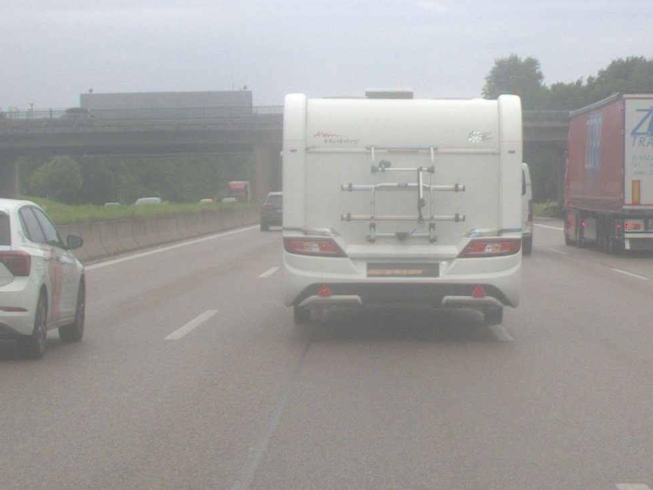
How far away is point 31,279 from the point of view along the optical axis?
19267 millimetres

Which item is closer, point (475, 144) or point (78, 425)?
point (78, 425)

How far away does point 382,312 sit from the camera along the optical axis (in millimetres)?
25154

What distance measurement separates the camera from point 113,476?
1252cm

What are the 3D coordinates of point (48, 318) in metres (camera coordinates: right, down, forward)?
(-2.41, 0.64, 20.09)

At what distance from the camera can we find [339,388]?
18041mm

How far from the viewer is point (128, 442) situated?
46.6 feet

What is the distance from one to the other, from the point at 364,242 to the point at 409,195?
24.6 inches

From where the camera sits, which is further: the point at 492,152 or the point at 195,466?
the point at 492,152

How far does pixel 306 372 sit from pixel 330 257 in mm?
2479

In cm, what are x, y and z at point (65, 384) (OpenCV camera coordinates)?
(-207, 110, 1840)

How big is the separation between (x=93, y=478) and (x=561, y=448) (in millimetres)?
3054

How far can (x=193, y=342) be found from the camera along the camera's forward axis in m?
23.6

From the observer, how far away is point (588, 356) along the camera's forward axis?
71.1 feet

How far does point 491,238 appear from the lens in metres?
22.1

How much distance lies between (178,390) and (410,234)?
4926 millimetres

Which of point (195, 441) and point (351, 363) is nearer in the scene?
point (195, 441)

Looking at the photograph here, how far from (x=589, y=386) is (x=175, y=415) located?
13.3 feet

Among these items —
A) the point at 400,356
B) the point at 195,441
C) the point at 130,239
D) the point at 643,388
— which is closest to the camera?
the point at 195,441

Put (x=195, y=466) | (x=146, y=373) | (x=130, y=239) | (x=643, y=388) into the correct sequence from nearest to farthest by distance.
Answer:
1. (x=195, y=466)
2. (x=643, y=388)
3. (x=146, y=373)
4. (x=130, y=239)

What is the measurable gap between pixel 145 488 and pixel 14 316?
23.0 feet

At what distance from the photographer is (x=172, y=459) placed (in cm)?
1321

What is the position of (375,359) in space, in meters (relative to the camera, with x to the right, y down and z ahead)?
(0.46, 1.06, 21.43)
